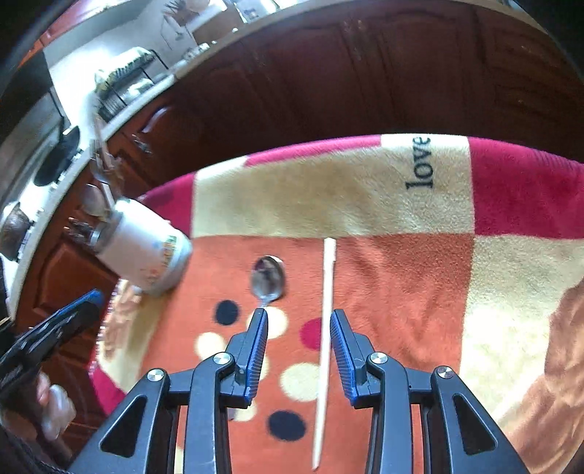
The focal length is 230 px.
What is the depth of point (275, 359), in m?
0.176
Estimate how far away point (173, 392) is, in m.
0.063
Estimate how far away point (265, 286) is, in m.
0.206
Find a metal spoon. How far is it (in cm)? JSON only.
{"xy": [268, 280], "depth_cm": 20.4}
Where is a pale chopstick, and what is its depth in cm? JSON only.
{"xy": [329, 257], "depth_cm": 20.0}
